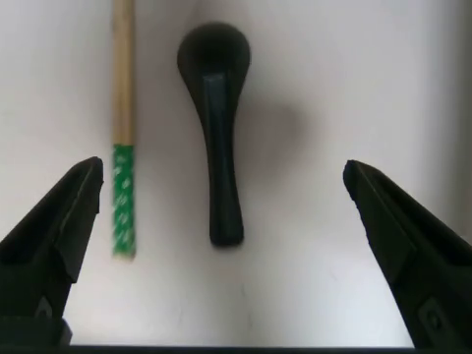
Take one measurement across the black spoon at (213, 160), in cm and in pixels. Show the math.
Actual size: about 14.0 cm
Edges: (213, 23), (213, 245)
Size in the image = 245 - 23 = 222 px
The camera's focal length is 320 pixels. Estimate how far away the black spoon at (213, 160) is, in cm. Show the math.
Depth = focal length * actual size / size in the image = 320 * 14.0 / 222 = 20.2 cm
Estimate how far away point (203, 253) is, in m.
0.212
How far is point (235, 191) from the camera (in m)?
0.201
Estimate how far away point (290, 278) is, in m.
0.207
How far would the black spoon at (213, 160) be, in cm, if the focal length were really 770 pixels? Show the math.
Depth = focal length * actual size / size in the image = 770 * 14.0 / 222 = 48.6 cm
